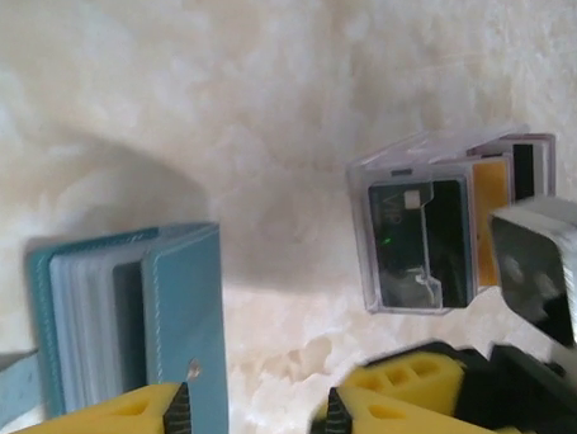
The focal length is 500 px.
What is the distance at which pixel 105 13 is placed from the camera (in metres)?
0.196

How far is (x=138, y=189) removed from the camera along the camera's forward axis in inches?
8.41

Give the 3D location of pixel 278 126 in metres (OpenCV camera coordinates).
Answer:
(-0.006, -0.049, 0.269)

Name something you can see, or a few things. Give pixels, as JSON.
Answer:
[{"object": "clear tray", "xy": [360, 235]}]

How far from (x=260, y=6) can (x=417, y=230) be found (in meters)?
0.158

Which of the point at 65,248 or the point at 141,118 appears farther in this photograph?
the point at 141,118

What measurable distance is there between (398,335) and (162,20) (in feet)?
0.898

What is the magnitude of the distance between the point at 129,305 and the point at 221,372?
2.17 inches

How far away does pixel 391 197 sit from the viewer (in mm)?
312

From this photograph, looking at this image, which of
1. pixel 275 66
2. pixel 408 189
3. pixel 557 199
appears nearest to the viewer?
pixel 557 199

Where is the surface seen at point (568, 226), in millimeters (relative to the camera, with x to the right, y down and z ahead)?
(86, 3, 159)

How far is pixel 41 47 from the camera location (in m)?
0.180

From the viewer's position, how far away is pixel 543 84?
53.1 centimetres

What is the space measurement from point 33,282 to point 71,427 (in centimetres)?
13.2

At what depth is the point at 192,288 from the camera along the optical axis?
7.28 inches

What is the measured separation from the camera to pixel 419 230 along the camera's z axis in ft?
1.017

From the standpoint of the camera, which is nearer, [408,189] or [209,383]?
[209,383]

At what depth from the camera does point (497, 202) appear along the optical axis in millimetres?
320
